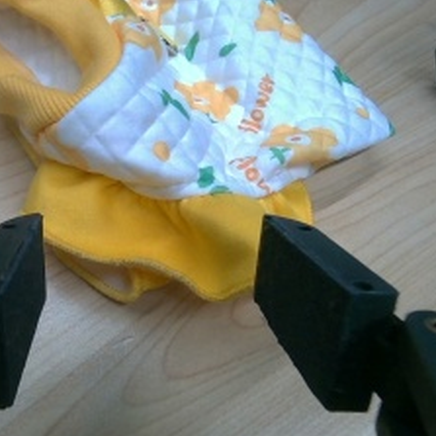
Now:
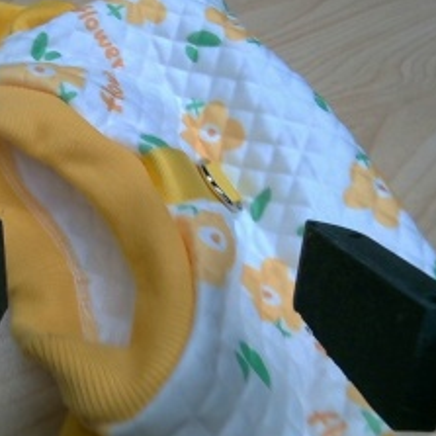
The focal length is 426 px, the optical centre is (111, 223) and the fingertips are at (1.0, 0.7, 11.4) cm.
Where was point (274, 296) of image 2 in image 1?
[204, 100]
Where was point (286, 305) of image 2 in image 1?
[214, 107]
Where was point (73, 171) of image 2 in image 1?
[31, 4]
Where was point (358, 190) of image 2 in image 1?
[267, 19]
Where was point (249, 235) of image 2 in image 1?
[184, 68]
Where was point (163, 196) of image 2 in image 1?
[100, 11]
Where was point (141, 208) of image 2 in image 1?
[83, 16]
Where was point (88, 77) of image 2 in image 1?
out of view
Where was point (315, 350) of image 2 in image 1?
[238, 130]
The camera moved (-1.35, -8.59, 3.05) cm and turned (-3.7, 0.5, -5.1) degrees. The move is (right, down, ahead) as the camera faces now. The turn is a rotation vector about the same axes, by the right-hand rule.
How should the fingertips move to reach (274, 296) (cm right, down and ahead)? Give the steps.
Same point in image 1: (204, 100)
Lens distortion: small
With the camera's turn undone = (204, 100) rotated by (3.7, -0.5, 5.1) degrees = (214, 79)
Shift in y = 79 − 296 = -217 px
Pixels from centre = 79 − 223 = -144 px
Depth = (focal length × move down − pixels from centre × move ahead) / shift = (426 × (-8.59) − (-144) × 3.05) / (-217) = (-3659.34 − (-439.2)) / (-217) = -3220.14 / (-217) = 14.8 cm
Right of the camera = (x − centre x) × depth / focal length = (274 − 111) × 14.8 / 426 = 5.7 cm
Down from the camera = (y − centre y) × depth / focal length = (296 − 223) × 14.8 / 426 = 2.5 cm
From the fingertips = (right, down, depth) − fingertips = (5.7, 2.5, 14.8) − (1.0, 0.7, 11.4) = (4.7, 1.8, 3.4) cm
Between the fingers? no
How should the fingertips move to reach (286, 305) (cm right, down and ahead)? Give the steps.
Same point in image 1: (214, 107)
Lens distortion: small
With the camera's turn undone = (214, 107) rotated by (3.7, -0.5, 5.1) degrees = (223, 87)
Shift in y = 87 − 305 = -218 px
Pixels from centre = 87 − 223 = -136 px
Depth = (focal length × move down − pixels from centre × move ahead) / shift = (426 × (-8.59) − (-136) × 3.05) / (-218) = (-3659.34 − (-414.8)) / (-218) = -3244.54 / (-218) = 14.9 cm
Right of the camera = (x − centre x) × depth / focal length = (286 − 111) × 14.9 / 426 = 6.1 cm
Down from the camera = (y − centre y) × depth / focal length = (305 − 223) × 14.9 / 426 = 2.9 cm
From the fingertips = (right, down, depth) − fingertips = (6.1, 2.9, 14.9) − (1.0, 0.7, 11.4) = (5.1, 2.2, 3.5) cm
Between the fingers? no
